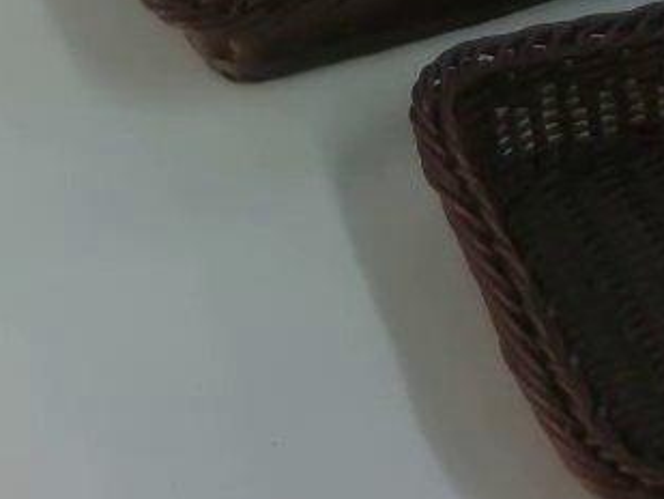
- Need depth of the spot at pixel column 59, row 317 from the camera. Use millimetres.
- About 483 mm
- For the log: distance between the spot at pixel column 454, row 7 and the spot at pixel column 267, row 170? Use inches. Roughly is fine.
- About 4 in
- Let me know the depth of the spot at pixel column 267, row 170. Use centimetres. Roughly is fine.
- About 53 cm
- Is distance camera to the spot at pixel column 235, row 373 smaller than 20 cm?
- No
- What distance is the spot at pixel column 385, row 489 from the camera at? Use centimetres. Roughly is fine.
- About 46 cm
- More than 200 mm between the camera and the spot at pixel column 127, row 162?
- Yes
